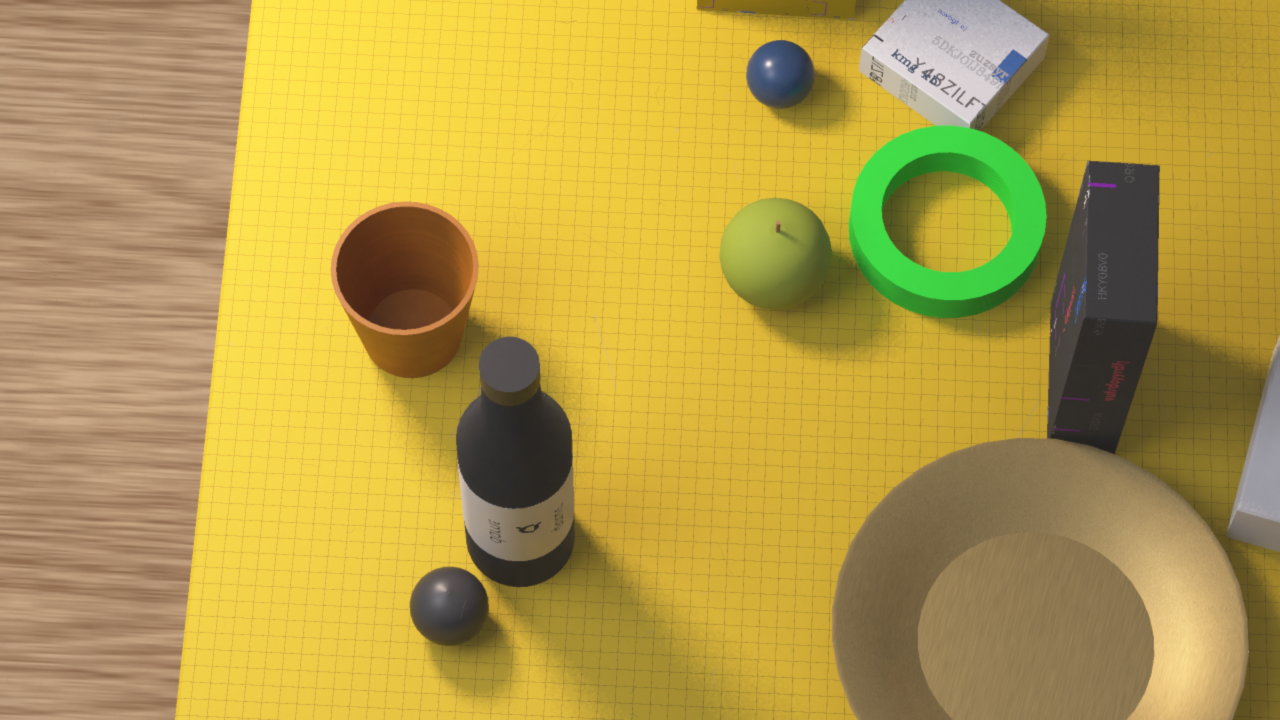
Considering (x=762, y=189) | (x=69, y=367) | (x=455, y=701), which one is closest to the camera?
(x=455, y=701)

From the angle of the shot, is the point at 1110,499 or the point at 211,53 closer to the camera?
the point at 1110,499

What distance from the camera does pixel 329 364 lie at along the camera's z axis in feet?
6.647

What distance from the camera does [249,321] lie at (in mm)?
2037

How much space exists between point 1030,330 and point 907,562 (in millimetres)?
163

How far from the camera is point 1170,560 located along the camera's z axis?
1.967 meters

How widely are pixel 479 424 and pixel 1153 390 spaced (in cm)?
41.9

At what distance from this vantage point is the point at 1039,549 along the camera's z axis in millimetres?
1979

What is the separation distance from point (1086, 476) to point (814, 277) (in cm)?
18.6

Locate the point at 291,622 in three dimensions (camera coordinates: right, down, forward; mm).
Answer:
(-190, 143, 1963)

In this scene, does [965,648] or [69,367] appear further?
[69,367]

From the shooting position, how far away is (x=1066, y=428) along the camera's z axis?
6.484 ft

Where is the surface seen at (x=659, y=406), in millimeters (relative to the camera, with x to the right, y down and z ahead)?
(11, 26, 2017)

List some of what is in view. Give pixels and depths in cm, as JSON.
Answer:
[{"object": "box", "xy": [954, 58], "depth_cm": 207.6}]

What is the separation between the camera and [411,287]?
2.039 meters

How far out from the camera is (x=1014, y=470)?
1983 millimetres

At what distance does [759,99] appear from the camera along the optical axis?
207.6cm
